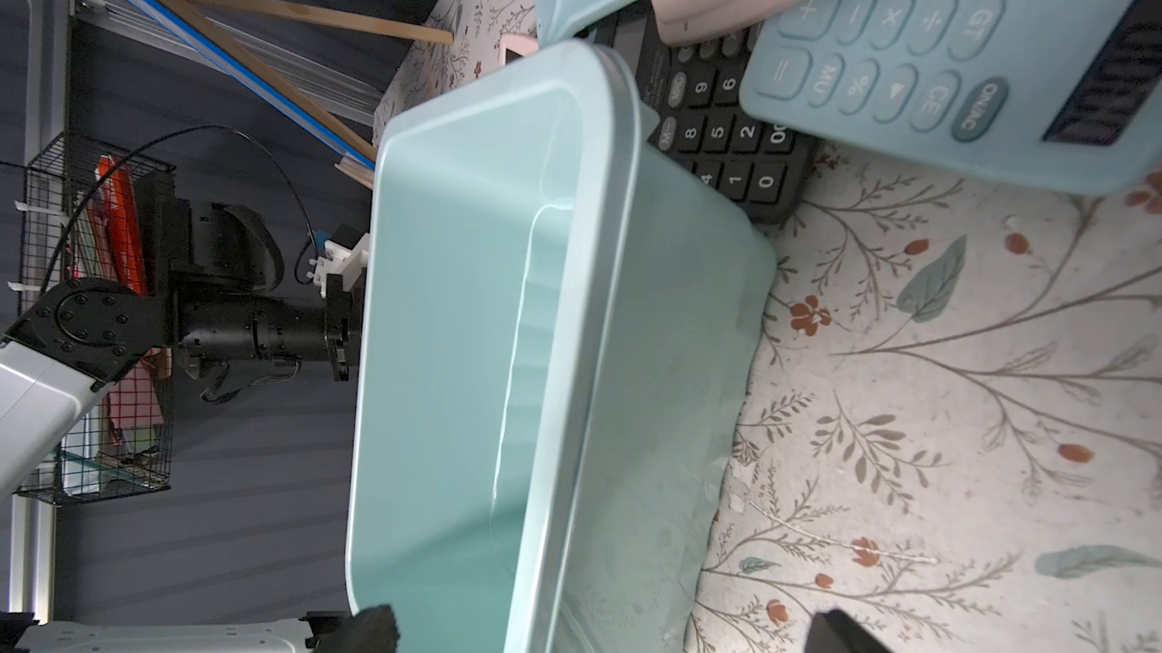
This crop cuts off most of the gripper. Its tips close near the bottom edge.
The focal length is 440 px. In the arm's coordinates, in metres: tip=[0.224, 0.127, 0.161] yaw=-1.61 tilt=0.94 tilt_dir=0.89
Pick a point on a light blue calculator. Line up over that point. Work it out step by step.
Light blue calculator: at (1043, 93)
Going straight down, the gripper lands at: (860, 512)
Gap right in the image ~ 0.065 m
Gap up in the image ~ 0.137 m
Image right, in the arm's axes = (cos(yaw), sin(yaw)) = (cos(-1.61), sin(-1.61)) = (-0.039, -0.999)
Image up, in the arm's axes = (-sin(yaw), cos(yaw)) = (0.999, -0.039)
Move = gap right * image right + gap up * image up = 0.065 * (-0.039, -0.999) + 0.137 * (0.999, -0.039) = (0.134, -0.070) m
New position = tip + move = (0.224, 0.127) + (0.134, -0.070) = (0.358, 0.057) m
Length of the move = sqrt(0.134**2 + (-0.070)**2) = 0.151 m
Lined up to begin with (within 0.02 m)? 0.151 >= 0.02, so no
